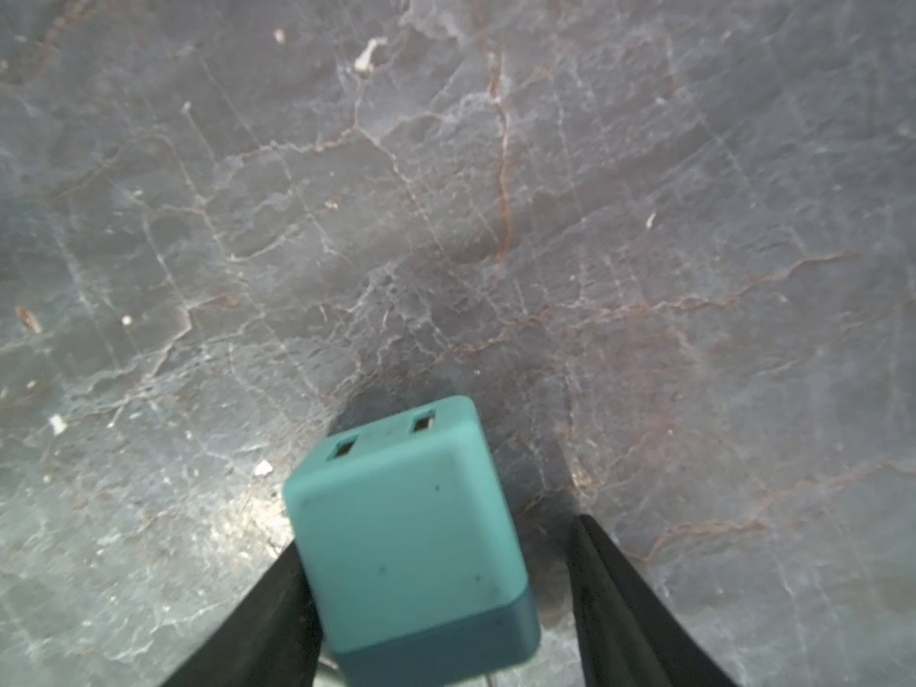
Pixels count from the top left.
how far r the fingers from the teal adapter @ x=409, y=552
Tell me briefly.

From the end effector fingertips to the teal adapter @ x=409, y=552 it is 1.1 inches.

